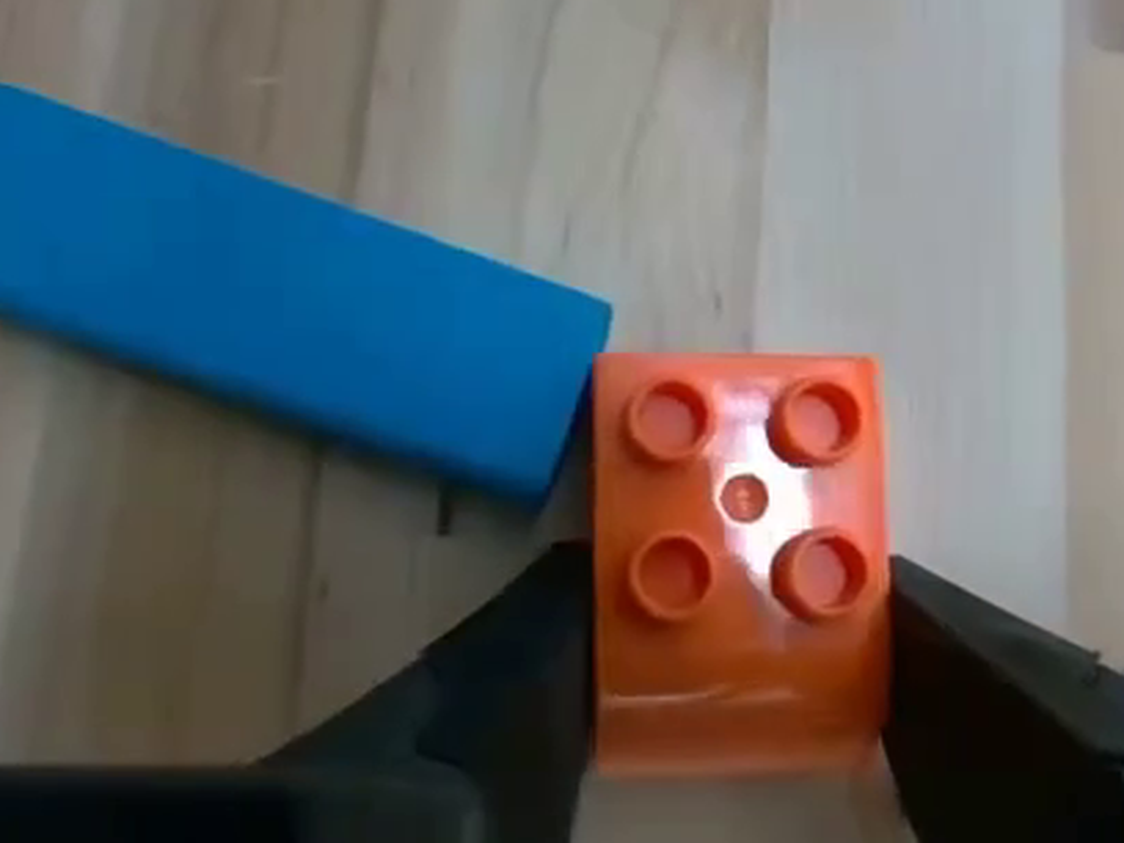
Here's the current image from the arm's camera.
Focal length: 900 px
Q1. Tap the blue block at (x=136, y=249) on its right side, camera view. Does the blue block at (x=136, y=249) end up closer or farther, relative to the orange block at (x=736, y=433)?
A1. farther

Q2. If a person has spotted the blue block at (x=136, y=249), is looking leftward in the picture the right advice for finding the orange block at (x=736, y=433)?
A2. no

